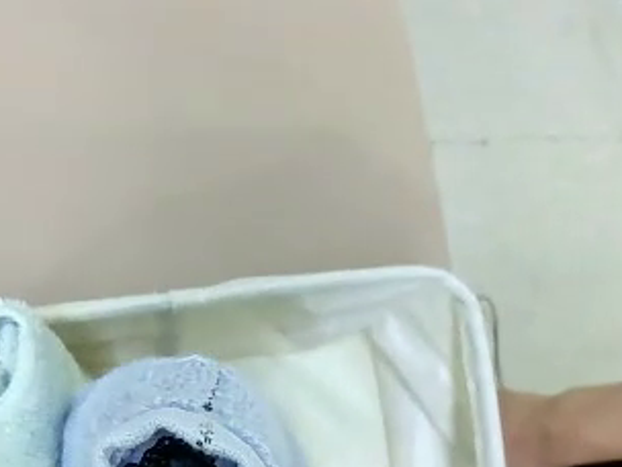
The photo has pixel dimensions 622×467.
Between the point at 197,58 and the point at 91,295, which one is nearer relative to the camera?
the point at 91,295

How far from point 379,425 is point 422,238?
123 millimetres

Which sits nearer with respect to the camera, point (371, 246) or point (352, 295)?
point (352, 295)

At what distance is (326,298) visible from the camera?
351mm

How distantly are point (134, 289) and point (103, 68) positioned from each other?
0.473ft

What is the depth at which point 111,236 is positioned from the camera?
431mm

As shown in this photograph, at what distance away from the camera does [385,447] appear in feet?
1.43

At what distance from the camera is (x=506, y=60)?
158.1cm

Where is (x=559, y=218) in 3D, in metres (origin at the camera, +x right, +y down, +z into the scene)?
(0.530, -0.042, 1.531)

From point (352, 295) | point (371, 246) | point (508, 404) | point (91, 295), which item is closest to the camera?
point (352, 295)

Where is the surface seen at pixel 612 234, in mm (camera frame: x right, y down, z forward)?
(670, -12, 1564)

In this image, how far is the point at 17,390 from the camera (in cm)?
20.9

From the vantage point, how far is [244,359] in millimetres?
428

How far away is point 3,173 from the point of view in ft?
1.39

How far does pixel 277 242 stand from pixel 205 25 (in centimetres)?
15.2

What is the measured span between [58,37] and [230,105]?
4.73 inches

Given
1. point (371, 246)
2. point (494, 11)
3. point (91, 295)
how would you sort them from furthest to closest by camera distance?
point (494, 11), point (371, 246), point (91, 295)

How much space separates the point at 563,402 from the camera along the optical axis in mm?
489

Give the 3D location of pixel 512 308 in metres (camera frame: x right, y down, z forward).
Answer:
(0.407, 0.142, 1.455)

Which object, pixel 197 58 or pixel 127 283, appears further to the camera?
pixel 197 58

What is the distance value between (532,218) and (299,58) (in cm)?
113.2

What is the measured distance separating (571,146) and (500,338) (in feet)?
1.55

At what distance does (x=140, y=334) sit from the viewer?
337 millimetres
